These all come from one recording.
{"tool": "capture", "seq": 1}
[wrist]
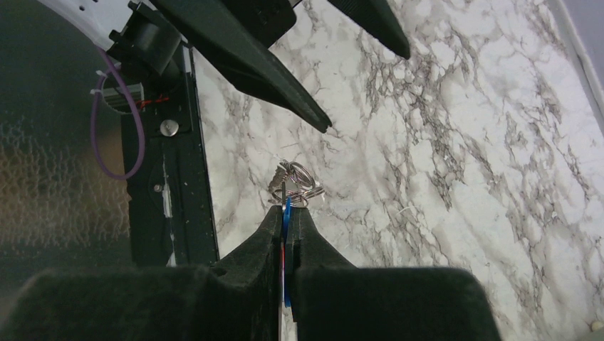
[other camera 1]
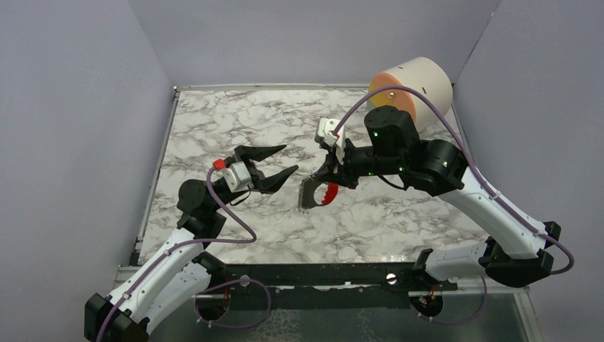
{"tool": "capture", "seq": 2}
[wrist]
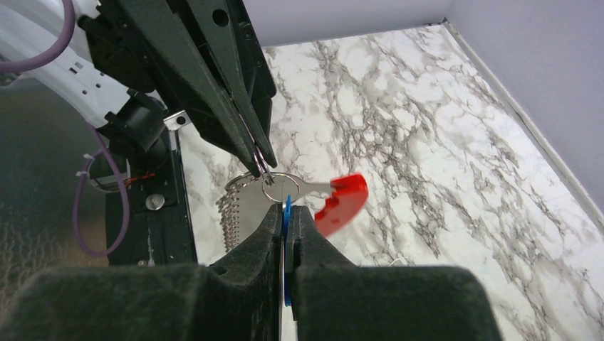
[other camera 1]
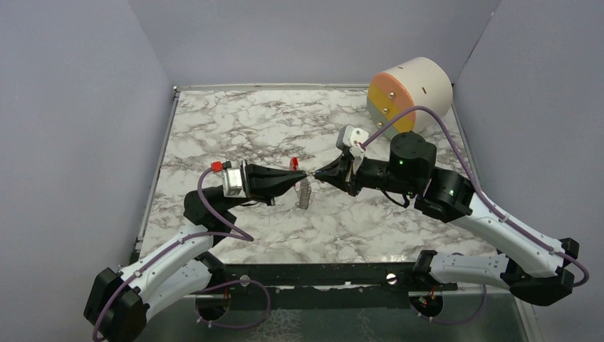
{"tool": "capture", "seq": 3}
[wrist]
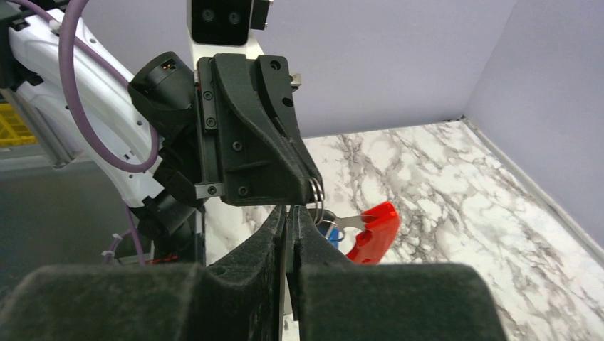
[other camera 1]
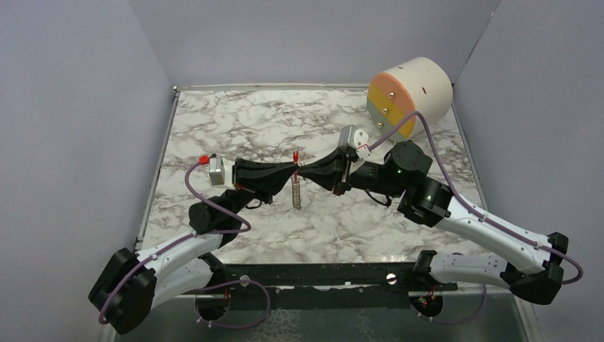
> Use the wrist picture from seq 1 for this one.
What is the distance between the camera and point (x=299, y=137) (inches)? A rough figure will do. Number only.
20
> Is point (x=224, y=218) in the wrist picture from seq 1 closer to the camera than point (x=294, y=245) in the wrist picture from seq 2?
no
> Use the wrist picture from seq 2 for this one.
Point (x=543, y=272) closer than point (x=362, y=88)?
yes
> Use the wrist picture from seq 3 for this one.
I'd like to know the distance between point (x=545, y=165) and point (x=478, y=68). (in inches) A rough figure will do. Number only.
12
